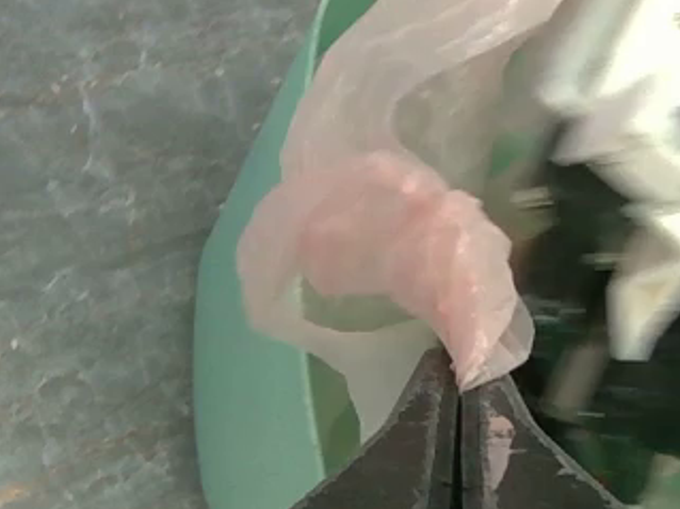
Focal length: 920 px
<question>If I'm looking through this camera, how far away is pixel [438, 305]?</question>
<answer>Close to 13.4 cm.</answer>
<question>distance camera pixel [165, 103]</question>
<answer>I'd say 48.0 cm.</answer>
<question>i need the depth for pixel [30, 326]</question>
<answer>Its depth is about 44.1 cm.</answer>
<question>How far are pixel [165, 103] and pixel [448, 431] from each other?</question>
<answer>They're about 39.8 cm apart.</answer>
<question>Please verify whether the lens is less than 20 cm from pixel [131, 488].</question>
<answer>no</answer>
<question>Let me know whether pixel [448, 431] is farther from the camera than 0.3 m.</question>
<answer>no</answer>
